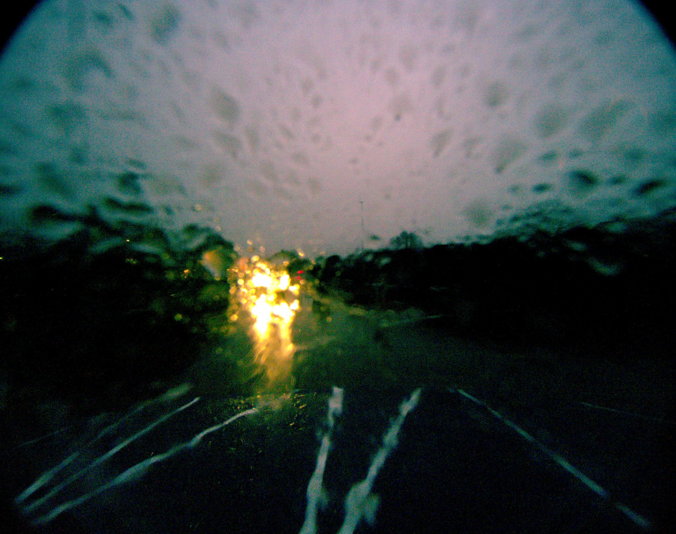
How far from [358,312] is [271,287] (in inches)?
275

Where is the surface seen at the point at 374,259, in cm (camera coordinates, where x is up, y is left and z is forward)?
(110, -367, 2492)

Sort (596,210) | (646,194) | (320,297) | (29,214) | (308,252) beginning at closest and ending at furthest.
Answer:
1. (320,297)
2. (29,214)
3. (646,194)
4. (596,210)
5. (308,252)

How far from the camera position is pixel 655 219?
23.4 meters

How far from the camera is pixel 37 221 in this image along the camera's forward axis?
14.1 metres

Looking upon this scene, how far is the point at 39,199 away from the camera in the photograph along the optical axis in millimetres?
3010

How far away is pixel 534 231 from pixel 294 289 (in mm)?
43834

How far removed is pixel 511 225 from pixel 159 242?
42.9 metres

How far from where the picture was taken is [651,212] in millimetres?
23122

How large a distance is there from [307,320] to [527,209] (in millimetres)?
43644

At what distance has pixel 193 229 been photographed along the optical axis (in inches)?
1192

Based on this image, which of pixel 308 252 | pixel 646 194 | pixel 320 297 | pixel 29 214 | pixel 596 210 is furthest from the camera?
pixel 308 252

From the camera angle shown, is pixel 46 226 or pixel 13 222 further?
pixel 46 226

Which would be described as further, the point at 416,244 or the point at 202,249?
the point at 416,244

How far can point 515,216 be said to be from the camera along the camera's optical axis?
36438mm

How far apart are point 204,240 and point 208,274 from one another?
41.8ft

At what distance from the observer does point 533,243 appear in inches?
507

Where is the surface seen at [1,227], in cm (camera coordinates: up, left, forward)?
(205, 1641, 1152)

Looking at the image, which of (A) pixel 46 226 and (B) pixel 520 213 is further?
(B) pixel 520 213

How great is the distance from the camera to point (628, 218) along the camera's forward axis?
42.2 meters

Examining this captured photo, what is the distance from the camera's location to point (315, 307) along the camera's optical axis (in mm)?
14529

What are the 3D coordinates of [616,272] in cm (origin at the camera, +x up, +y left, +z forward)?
(-16, -1339, 1145)

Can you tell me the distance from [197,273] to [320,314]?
12.5m
